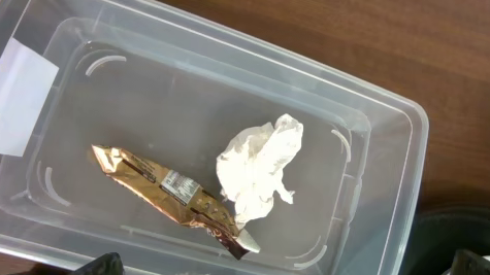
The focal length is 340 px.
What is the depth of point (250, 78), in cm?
33.9
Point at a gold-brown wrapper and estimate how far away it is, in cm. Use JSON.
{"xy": [171, 192], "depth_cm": 29.9}
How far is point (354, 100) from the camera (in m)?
0.30
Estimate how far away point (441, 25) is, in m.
0.41
